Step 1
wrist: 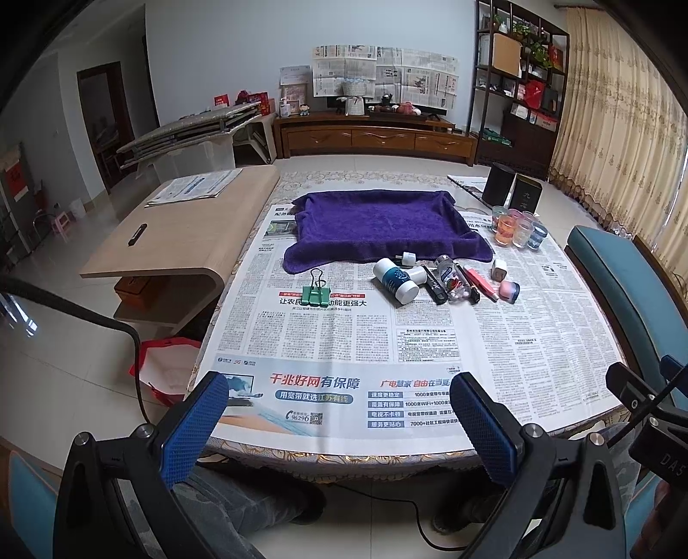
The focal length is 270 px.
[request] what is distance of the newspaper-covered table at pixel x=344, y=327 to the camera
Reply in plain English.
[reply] Seen from the camera, the newspaper-covered table at pixel x=344, y=327 lies at a depth of 36.0 cm.
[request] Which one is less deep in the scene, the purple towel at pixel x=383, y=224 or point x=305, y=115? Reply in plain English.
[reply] When the purple towel at pixel x=383, y=224 and point x=305, y=115 are compared by distance to the camera, the closer is the purple towel at pixel x=383, y=224.
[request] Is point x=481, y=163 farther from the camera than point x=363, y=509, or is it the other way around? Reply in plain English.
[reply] Between point x=481, y=163 and point x=363, y=509, the one lying at greater depth is point x=481, y=163.
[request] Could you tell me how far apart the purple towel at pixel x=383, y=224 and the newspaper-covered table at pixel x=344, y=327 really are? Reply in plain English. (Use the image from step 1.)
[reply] The distance separating the purple towel at pixel x=383, y=224 and the newspaper-covered table at pixel x=344, y=327 is roughly 26.6 cm.
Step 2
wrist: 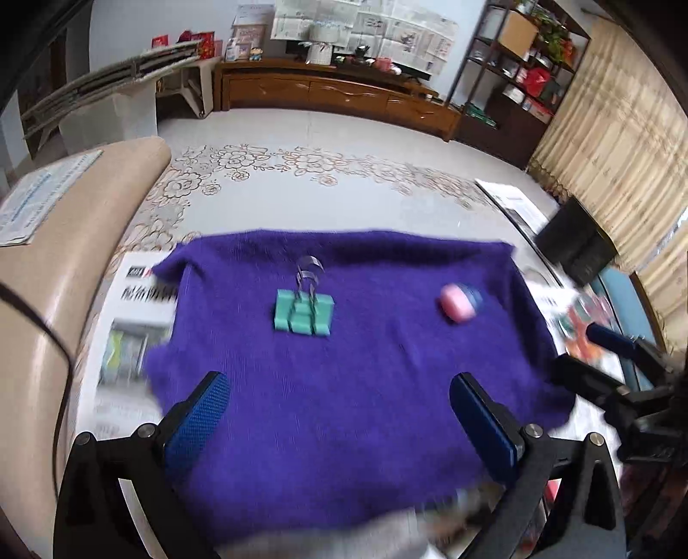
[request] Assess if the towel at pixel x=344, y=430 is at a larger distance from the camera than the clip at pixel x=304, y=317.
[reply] nope
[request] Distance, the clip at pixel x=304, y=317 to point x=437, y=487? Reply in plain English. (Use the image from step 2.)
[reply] Measured point to point, the clip at pixel x=304, y=317 and point x=437, y=487 are 15.5 cm apart.
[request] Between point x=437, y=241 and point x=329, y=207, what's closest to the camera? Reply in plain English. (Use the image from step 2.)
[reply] Between point x=437, y=241 and point x=329, y=207, the one that comes first in depth is point x=437, y=241.
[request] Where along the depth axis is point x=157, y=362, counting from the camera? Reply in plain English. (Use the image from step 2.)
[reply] The distance from the camera to point x=157, y=362 is 12.5 cm.
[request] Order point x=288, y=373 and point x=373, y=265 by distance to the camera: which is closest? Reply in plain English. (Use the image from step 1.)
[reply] Of point x=373, y=265 and point x=288, y=373, the one nearer the lens is point x=288, y=373.
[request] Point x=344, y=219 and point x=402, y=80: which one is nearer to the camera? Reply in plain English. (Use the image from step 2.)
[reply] Of point x=344, y=219 and point x=402, y=80, the lower depth value goes to point x=344, y=219.
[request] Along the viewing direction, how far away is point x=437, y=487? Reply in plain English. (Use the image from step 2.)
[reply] Measured from the camera, point x=437, y=487 is 13.8 cm away.
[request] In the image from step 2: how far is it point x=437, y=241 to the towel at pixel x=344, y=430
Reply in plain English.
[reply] In the real scene, point x=437, y=241 and the towel at pixel x=344, y=430 are separated by 18.4 cm, point to point.
